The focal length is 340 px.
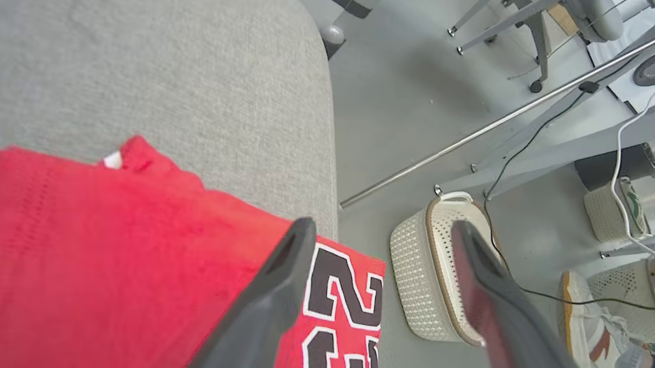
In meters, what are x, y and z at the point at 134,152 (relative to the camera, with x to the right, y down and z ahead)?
(-0.097, -0.016, 0.185)

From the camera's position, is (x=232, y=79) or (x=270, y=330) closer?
(x=270, y=330)

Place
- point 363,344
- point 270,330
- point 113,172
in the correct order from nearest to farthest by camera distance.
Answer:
point 270,330 → point 113,172 → point 363,344

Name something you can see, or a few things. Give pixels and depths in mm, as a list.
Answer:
- basket (431,274): 751 mm

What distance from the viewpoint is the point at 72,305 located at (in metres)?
0.137

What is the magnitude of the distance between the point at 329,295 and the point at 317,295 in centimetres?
1.2

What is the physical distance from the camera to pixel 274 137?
10.40 inches

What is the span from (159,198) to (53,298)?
0.058 meters

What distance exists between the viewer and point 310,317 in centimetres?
21.1

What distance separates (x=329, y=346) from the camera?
0.700 feet

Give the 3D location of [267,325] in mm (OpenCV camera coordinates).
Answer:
(-13, 31, 77)

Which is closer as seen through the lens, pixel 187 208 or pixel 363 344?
pixel 187 208

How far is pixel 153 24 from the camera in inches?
9.32

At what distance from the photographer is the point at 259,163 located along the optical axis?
246 millimetres

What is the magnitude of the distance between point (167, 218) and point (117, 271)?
0.103 ft

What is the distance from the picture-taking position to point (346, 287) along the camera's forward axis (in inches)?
9.53

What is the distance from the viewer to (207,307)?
0.553ft

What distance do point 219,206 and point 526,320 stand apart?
16.5 centimetres
